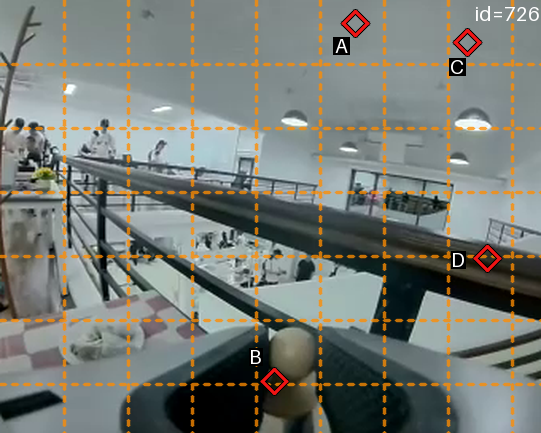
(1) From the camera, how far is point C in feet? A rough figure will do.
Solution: About 7 ft.
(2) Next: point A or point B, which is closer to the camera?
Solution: Point B.
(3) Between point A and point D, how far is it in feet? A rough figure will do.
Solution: About 13 ft.
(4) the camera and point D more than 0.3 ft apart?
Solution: Yes.
